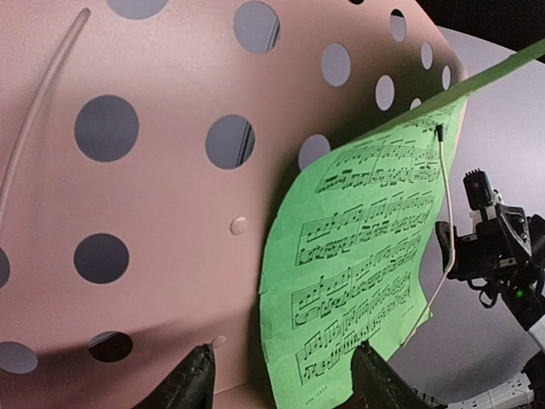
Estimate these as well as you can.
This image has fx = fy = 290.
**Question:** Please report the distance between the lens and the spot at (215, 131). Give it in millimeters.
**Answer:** ~92 mm

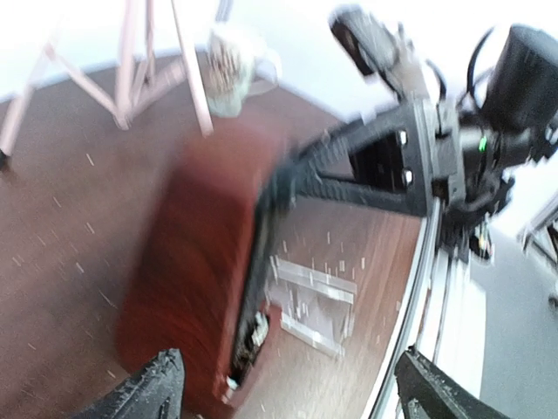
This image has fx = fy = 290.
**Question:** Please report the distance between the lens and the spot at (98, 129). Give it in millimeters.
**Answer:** ~351 mm

